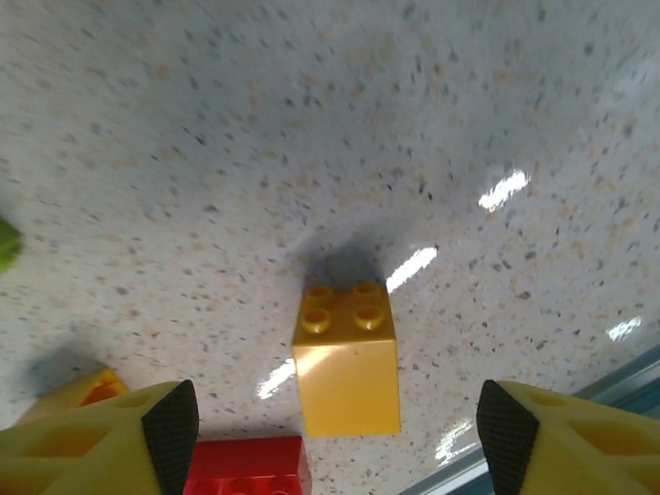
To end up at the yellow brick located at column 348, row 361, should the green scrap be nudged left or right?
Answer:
right
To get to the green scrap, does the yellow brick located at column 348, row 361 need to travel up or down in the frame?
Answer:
up
